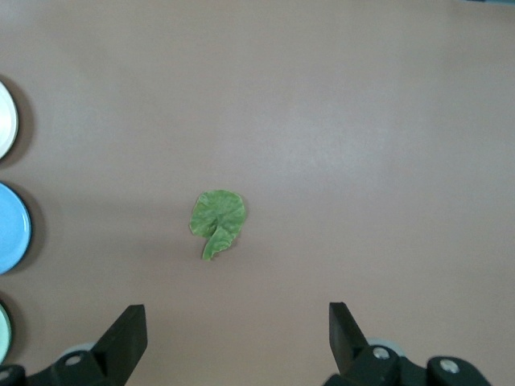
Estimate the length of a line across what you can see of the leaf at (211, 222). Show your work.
Actual size ≈ 9.8 cm
Endpoints: (193, 213), (236, 235)
Size in the image = √((236 - 193)² + (235 - 213)²) = 48 px
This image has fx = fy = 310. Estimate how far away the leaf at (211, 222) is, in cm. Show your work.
Depth = focal length × actual size / size in the image = 310 × 9.8 / 48 = 63.3 cm
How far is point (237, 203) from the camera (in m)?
0.623
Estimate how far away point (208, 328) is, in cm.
64.5
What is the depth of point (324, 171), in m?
0.620
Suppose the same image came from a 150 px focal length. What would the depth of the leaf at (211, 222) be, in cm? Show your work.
Depth = focal length × actual size / size in the image = 150 × 9.8 / 48 = 30.6 cm
